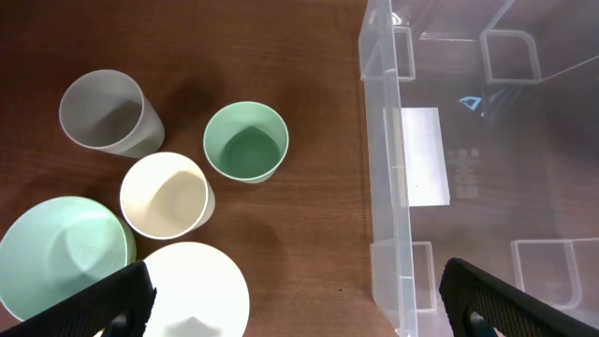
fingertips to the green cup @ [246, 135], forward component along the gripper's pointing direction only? 26.7 cm
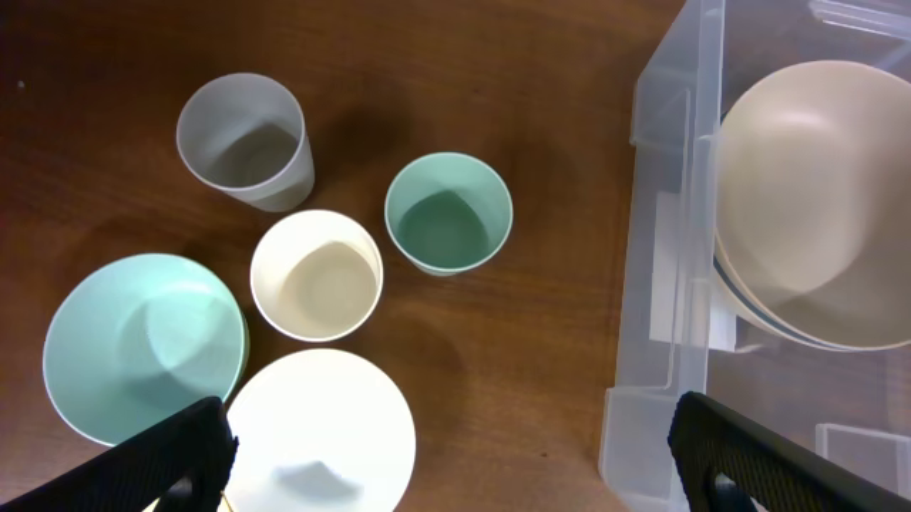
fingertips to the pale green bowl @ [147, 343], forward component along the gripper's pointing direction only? 19.7 cm
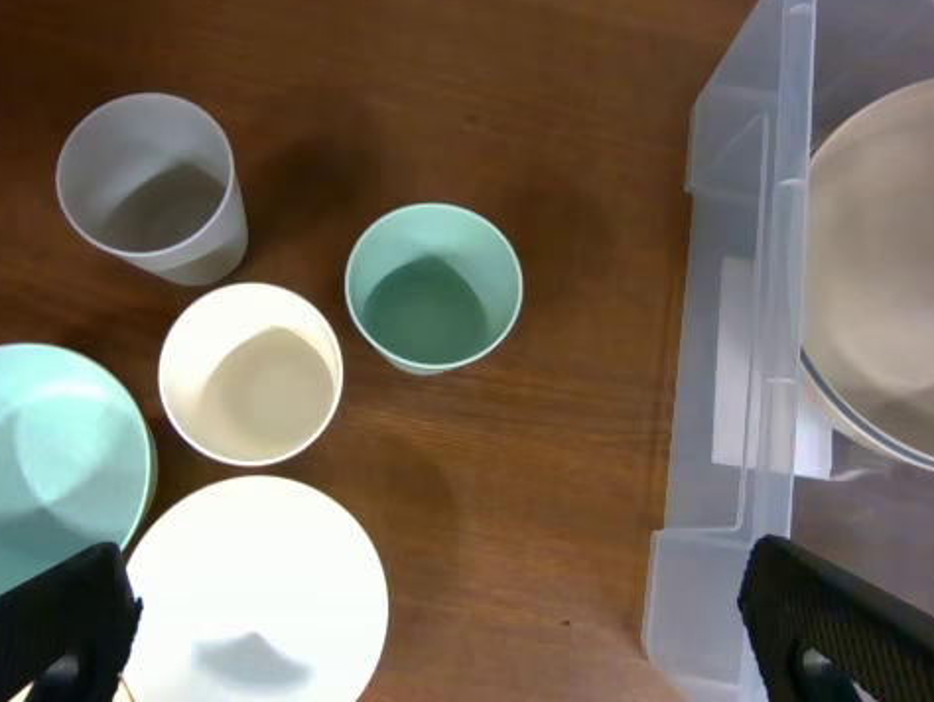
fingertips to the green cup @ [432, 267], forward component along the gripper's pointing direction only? 26.7 cm
